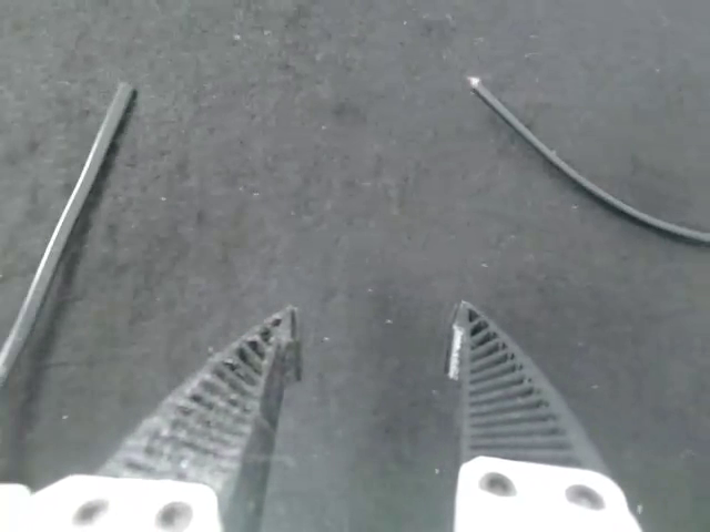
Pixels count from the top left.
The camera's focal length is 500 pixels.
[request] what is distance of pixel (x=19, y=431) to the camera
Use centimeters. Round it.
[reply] ~16 centimeters
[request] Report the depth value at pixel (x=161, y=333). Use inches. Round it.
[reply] ~6 inches
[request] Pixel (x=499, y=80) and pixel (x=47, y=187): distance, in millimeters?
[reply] ~166 millimeters
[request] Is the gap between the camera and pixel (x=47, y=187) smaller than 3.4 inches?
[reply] No
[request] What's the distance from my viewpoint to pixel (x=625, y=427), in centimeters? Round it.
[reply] ~16 centimeters
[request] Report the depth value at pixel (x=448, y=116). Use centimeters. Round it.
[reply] ~18 centimeters
